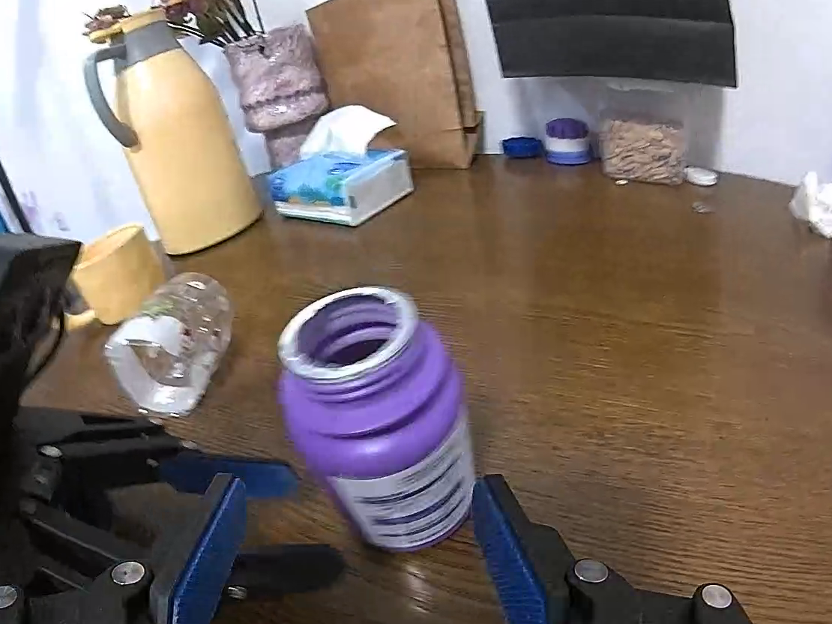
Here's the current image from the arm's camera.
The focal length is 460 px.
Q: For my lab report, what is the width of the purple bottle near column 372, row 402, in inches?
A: Around 2.2 in, I'd say.
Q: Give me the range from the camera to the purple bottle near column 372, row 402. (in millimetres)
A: Maybe 133 mm.
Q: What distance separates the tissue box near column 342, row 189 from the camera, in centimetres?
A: Looks like 42.8 cm.
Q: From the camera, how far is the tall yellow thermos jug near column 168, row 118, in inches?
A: Around 16.9 in.
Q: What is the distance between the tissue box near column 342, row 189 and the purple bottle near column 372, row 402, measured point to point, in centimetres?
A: They're about 34.6 cm apart.
